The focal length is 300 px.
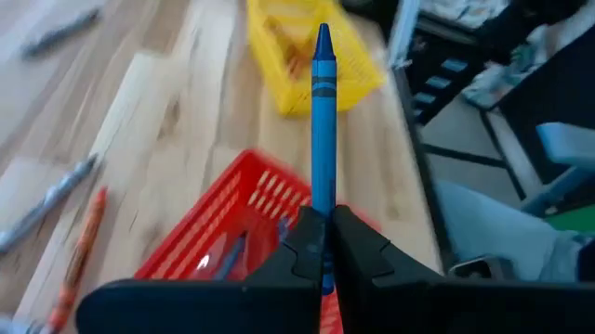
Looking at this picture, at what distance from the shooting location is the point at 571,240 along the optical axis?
23.09 inches

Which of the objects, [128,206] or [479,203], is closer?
[128,206]

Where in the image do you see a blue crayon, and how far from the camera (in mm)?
[323,131], 92 mm

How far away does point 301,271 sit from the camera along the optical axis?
6.1cm

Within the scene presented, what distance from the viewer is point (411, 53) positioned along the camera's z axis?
538 mm

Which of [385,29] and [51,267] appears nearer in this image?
[51,267]

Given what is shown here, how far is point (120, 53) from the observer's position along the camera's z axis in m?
0.296

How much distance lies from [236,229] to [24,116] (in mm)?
188

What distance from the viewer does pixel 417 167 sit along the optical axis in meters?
0.347

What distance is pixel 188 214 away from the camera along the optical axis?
0.179 metres

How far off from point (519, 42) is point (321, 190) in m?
0.626

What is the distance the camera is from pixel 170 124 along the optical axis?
0.893 feet

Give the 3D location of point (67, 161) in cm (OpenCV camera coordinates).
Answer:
(-17.6, -0.6, 22.6)

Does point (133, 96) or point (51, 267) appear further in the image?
point (133, 96)

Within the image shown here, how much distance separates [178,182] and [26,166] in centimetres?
10.3

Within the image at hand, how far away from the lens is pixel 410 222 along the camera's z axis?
0.990 ft

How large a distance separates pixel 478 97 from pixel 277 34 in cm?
216.6

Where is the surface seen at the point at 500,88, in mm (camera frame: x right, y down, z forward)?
(1344, -542, 1993)

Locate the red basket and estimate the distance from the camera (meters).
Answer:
(243, 233), 0.237 meters
